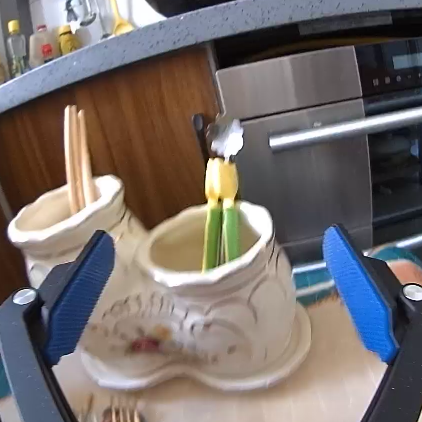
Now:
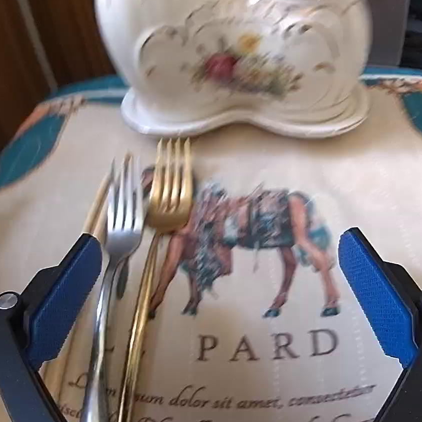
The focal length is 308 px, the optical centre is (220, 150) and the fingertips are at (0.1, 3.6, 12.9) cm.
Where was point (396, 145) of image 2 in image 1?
[343, 369]
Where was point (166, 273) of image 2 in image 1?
out of view
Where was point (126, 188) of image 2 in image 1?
[92, 419]
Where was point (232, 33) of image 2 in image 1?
[147, 324]
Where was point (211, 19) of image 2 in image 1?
[125, 314]
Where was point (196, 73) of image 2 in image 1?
[126, 350]
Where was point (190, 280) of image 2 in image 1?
out of view
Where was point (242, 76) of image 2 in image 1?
[168, 352]
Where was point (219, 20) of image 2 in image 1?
[132, 315]
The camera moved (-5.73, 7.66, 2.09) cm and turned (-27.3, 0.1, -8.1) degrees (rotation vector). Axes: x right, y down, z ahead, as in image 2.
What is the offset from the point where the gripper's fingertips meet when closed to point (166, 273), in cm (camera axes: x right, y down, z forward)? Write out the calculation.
Same point in image 1: out of view, so can't triangulate
Estimated depth ≈ 14.7 cm
Right of the camera ≈ -2.8 cm
Down from the camera ≈ 6.3 cm
From the fingertips = (right, down, depth) − fingertips = (-2.8, 6.3, 14.7) − (0.1, 3.6, 12.9) = (-2.9, 2.7, 1.8) cm
If I closed now, would that point be between the fingertips? no
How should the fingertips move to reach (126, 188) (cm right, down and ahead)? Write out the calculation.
Same point in image 1: (92, 419)
Lens distortion: too large to triangulate
Estimated depth ≈ 19.6 cm
Right of the camera ≈ -6.3 cm
Down from the camera ≈ 2.5 cm
From the fingertips = (right, down, depth) − fingertips = (-6.3, 2.5, 19.6) − (0.1, 3.6, 12.9) = (-6.4, -1.1, 6.7) cm
If I closed now, would that point be between the fingertips? no
